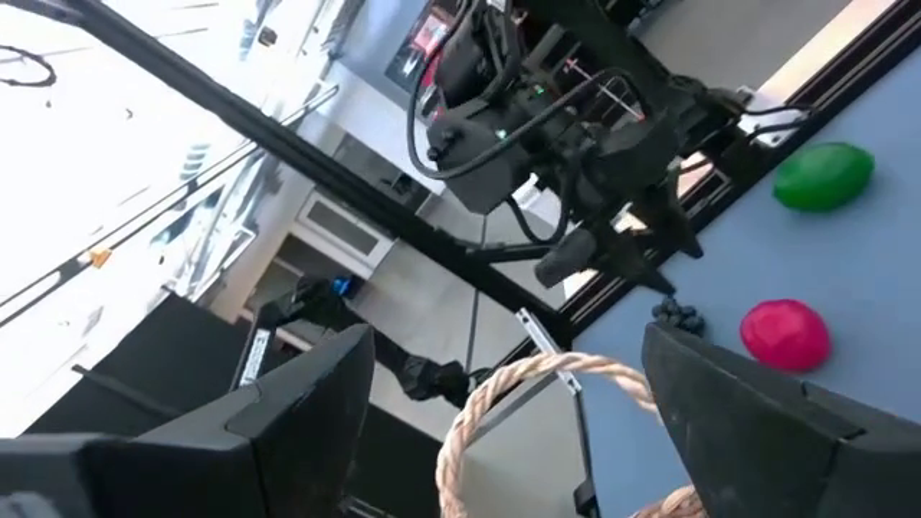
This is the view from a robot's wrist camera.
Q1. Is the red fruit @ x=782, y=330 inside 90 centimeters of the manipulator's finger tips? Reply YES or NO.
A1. YES.

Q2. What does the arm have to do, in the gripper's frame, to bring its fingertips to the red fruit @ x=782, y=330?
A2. 27.0 centimeters to the right, 14.3 centimeters down, 26.4 centimeters forward.

